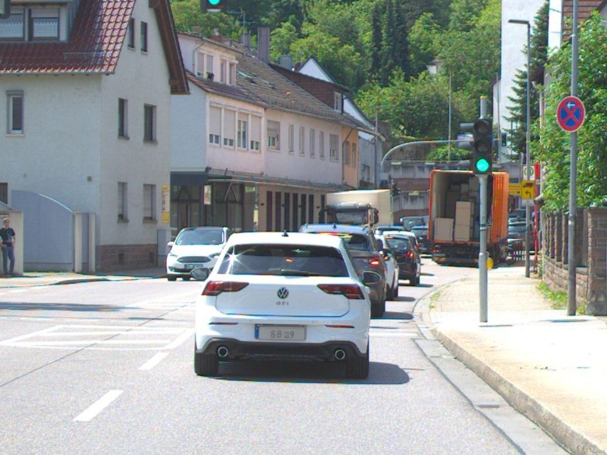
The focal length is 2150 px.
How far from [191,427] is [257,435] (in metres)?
0.71

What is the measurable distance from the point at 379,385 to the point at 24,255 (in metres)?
44.6

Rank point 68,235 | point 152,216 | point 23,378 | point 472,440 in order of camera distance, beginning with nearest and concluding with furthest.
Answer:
1. point 472,440
2. point 23,378
3. point 68,235
4. point 152,216

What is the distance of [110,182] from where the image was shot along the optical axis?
73.5 metres

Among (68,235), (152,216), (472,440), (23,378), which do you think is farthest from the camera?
(152,216)

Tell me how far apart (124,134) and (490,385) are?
53.8 m

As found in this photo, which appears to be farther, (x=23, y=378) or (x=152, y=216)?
(x=152, y=216)

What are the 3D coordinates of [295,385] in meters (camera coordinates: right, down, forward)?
(-0.08, 1.48, 20.26)

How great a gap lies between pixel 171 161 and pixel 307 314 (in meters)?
59.1

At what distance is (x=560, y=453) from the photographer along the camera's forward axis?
1432 centimetres

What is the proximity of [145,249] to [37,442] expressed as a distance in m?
61.8

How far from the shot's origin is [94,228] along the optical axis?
71263 mm

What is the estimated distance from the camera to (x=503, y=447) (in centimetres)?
1464

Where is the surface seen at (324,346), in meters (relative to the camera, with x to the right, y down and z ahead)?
(0.20, 1.13, 20.53)

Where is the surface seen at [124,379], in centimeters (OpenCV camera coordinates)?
(-171, 144, 2049)

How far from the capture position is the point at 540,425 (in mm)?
16365

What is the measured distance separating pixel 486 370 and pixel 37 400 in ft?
21.7

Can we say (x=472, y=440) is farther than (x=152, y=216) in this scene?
No

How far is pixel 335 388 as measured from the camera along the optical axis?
20199 millimetres

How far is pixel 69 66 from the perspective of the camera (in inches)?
2884

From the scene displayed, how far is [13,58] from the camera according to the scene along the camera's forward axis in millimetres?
73953

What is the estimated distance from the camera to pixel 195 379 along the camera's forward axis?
20.7 meters
